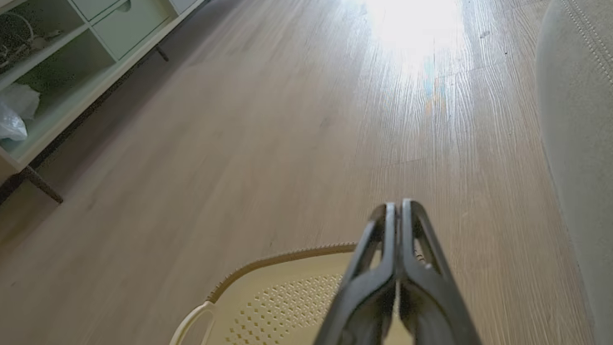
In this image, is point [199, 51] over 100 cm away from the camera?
Yes.
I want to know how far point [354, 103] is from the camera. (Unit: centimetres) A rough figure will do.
Roughly 105 cm from the viewpoint.
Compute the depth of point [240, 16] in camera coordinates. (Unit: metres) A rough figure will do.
Somewhere near 2.11 m.
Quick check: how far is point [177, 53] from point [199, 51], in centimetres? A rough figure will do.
The distance is about 16 cm.
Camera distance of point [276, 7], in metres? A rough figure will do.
Close to 1.98 m.
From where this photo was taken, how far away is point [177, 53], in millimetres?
2047 mm from the camera.
